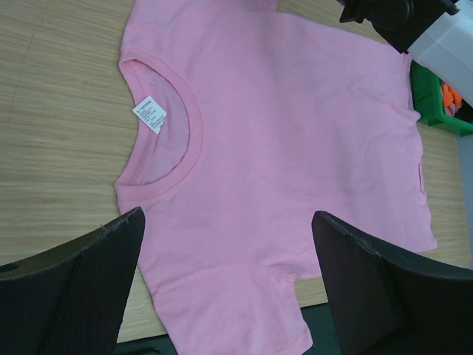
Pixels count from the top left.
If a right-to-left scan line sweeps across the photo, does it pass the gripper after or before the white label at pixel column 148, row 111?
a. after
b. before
b
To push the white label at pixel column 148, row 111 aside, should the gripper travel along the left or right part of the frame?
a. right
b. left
b
